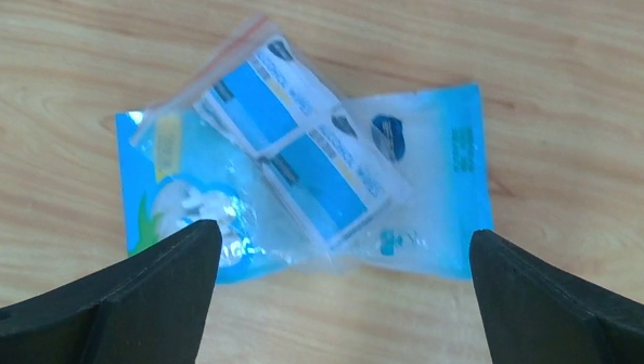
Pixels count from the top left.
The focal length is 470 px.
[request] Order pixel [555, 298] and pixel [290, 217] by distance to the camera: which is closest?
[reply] pixel [555, 298]
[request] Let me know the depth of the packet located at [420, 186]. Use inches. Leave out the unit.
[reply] 8.6
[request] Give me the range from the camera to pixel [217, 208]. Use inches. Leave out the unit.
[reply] 8.6
